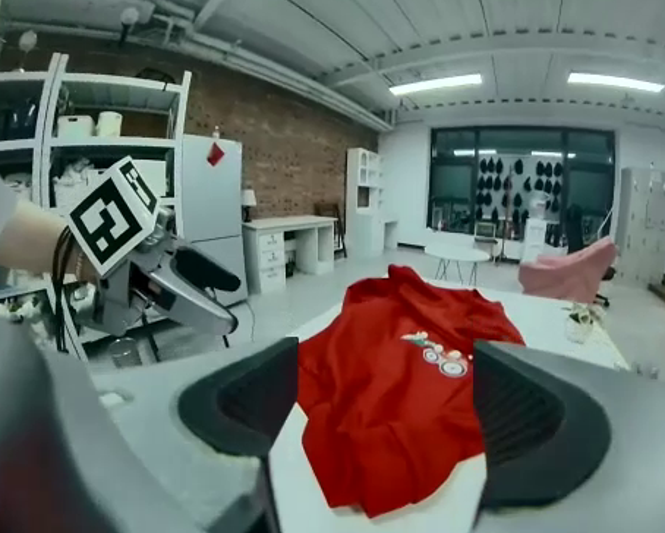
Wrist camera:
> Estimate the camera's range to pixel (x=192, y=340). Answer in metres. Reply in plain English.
Pixel (x=192, y=340) sits 1.66 m from the camera.
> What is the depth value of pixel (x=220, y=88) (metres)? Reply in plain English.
Seen from the camera, pixel (x=220, y=88) lies at a depth of 1.93 m.
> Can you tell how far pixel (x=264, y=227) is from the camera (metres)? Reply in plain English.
Pixel (x=264, y=227) sits 2.27 m from the camera.
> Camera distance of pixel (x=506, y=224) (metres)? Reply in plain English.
The range from the camera to pixel (x=506, y=224) is 3.14 m.
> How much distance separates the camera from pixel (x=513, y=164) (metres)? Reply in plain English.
Pixel (x=513, y=164) sits 2.85 m from the camera.
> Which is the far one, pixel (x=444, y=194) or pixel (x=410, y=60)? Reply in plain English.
Of pixel (x=444, y=194) and pixel (x=410, y=60), the more distant from the viewpoint is pixel (x=444, y=194).
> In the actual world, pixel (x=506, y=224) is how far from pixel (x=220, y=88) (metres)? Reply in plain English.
The distance separating pixel (x=506, y=224) and pixel (x=220, y=88) is roughly 4.73 m.
